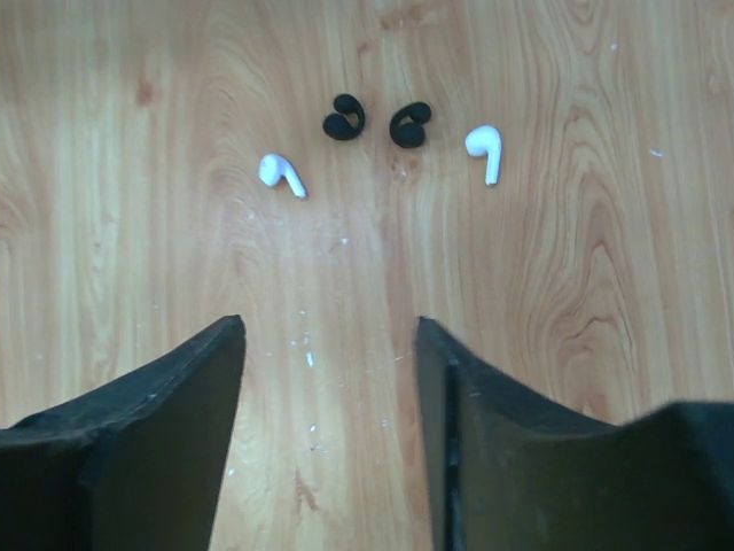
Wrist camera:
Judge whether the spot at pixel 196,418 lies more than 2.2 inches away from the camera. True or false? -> true
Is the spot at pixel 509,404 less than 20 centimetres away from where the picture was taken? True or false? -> true
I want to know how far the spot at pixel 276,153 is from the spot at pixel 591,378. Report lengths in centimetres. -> 21.6 centimetres
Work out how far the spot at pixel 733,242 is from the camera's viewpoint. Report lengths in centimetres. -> 26.3 centimetres
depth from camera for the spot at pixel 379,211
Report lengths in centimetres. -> 28.3 centimetres
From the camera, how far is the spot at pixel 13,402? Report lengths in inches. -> 11.6 inches
